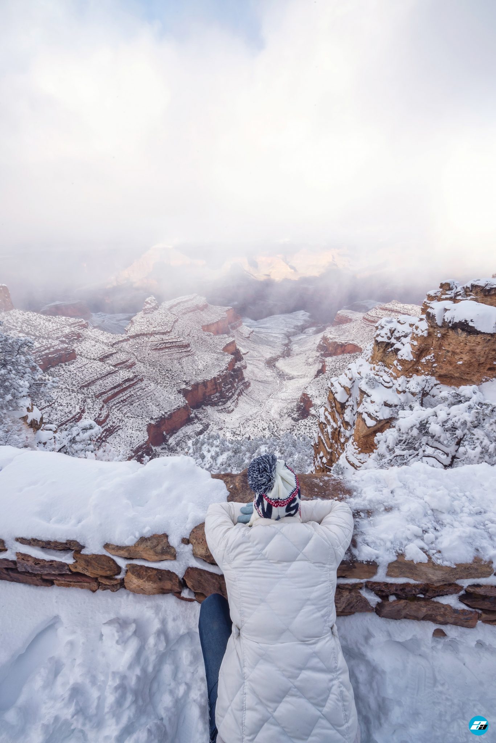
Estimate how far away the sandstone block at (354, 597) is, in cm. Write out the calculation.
Edges: (335, 608), (373, 608)
Physical span ≈ 33.3 cm
Span in the image = 373 − 335 = 38 px
Focal length ≈ 270 px
Depth = focal length × physical span ÷ span in the image = 270 × 33.3 ÷ 38 = 236.6 cm
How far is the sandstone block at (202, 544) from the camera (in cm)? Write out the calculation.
Edges: (202, 522), (214, 564)
Physical span ≈ 38.8 cm
Span in the image = √((214 − 202)² + (564 − 522)²) = 44 px
Depth = focal length × physical span ÷ span in the image = 270 × 38.8 ÷ 44 = 238.1 cm
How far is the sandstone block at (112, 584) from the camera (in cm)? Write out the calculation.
Edges: (98, 582), (124, 585)
Physical span ≈ 24.0 cm
Span in the image = √((124 − 98)² + (585 − 582)²) = 26 px
Depth = focal length × physical span ÷ span in the image = 270 × 24.0 ÷ 26 = 249.2 cm
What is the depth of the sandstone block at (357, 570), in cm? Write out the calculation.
Edges: (337, 568), (377, 571)
Physical span ≈ 33.5 cm
Span in the image = √((377 − 337)² + (571 − 568)²) = 40 px
Depth = focal length × physical span ÷ span in the image = 270 × 33.5 ÷ 40 = 226.1 cm
